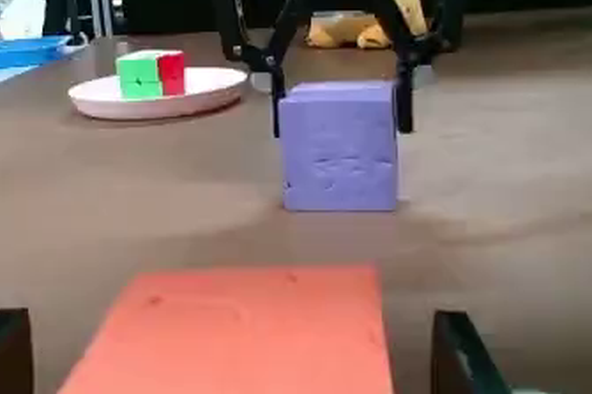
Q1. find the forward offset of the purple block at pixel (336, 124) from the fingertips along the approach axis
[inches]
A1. Approx. 8.1 in.

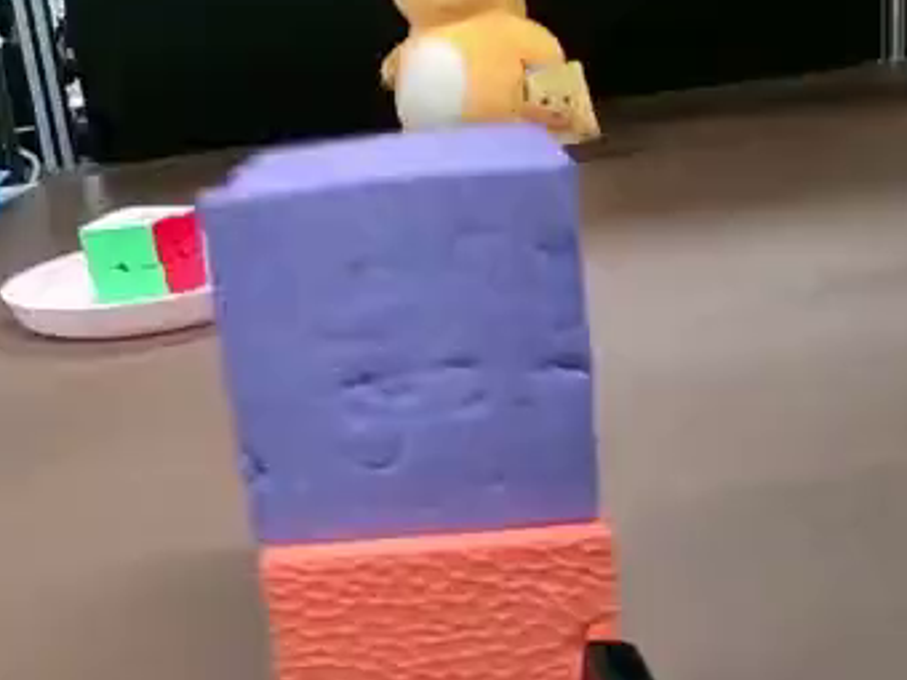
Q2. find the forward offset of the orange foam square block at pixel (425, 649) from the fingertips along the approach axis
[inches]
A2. Approx. 0.8 in.

